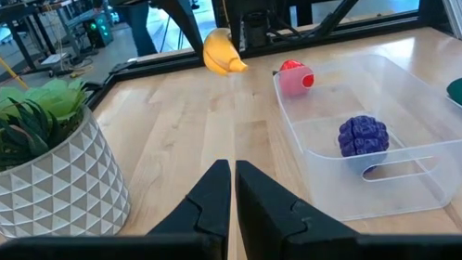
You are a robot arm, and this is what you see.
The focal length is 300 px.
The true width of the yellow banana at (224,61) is 3 cm.
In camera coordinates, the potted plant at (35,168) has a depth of 25 cm.
